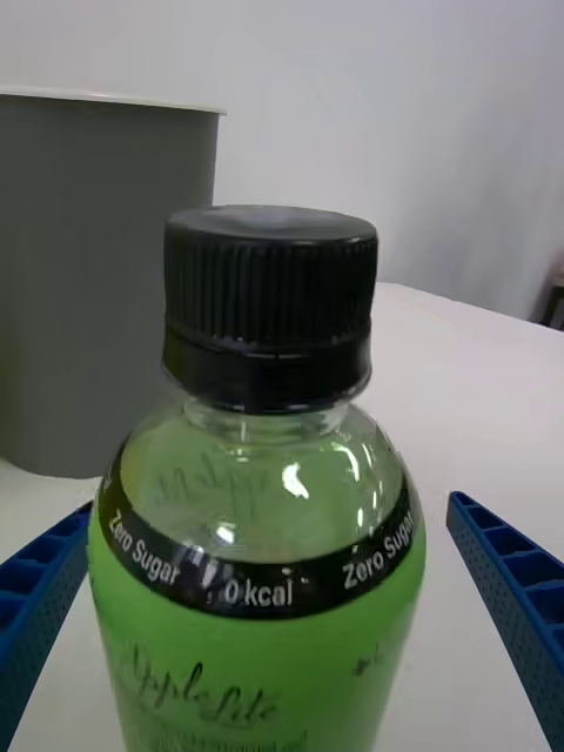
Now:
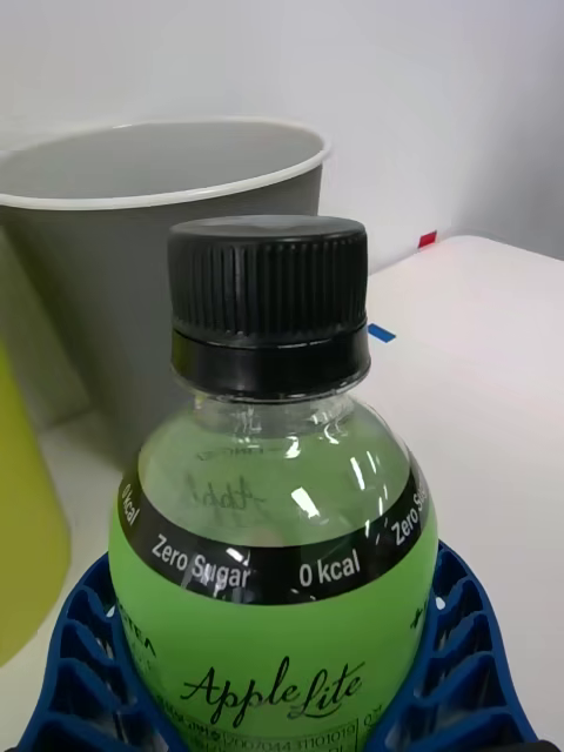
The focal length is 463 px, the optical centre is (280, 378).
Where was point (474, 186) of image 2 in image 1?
[392, 235]
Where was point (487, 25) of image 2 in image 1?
[395, 94]
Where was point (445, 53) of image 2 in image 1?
[360, 109]
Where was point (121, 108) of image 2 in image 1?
[37, 85]
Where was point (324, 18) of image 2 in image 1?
[246, 52]
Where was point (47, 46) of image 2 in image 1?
out of view
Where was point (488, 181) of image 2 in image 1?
[405, 233]
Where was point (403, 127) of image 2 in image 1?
[323, 166]
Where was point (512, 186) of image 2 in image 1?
[428, 242]
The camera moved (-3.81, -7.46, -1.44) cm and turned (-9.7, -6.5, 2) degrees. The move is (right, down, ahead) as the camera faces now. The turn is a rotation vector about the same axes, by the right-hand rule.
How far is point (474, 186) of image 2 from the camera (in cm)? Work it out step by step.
Same point in image 1: (392, 235)
Lens distortion: small
Corrected for the turn = (392, 235) rotated by (9.7, 6.5, -2) degrees = (453, 131)
Disparity in y = 131 - 186 = -55 px
Pixels from centre = 131 - 378 = -247 px
Depth = (focal length * move down - pixels from centre * move ahead) / disparity = (463 * (-7.46) - (-247) * (-1.44)) / (-55) = (-3453.98 - 355.68) / (-55) = -3809.66 / (-55) = 69.3 cm
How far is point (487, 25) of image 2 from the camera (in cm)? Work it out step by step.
Same point in image 1: (395, 94)
Lens distortion: small
Corrected for the turn = (395, 94) rotated by (9.7, 6.5, -2) degrees = (460, -48)
Disparity in y = -48 - 25 = -73 px
Pixels from centre = -48 - 378 = -426 px
Depth = (focal length * move down - pixels from centre * move ahead) / disparity = (463 * (-7.46) - (-426) * (-1.44)) / (-73) = (-3453.98 - 613.44) / (-73) = -4067.42 / (-73) = 55.7 cm
